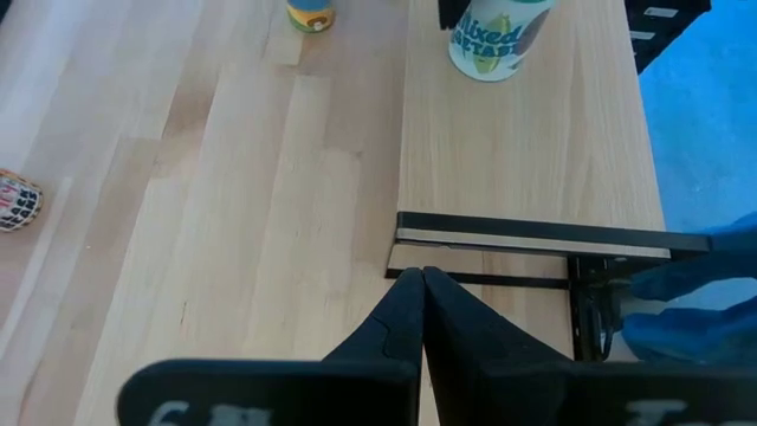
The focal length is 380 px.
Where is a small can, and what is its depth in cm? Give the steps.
Position in the image: (19, 191)
Endpoints: (21, 178), (21, 226)
Size in the image = 226 - 178 = 48 px
Actual size ≈ 5.1 cm
Distance = focal length · actual size / size in the image = 380 · 5.1 / 48 = 40.4 cm
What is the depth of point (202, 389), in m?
0.035
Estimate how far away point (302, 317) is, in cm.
38.7
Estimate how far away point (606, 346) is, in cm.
37.7
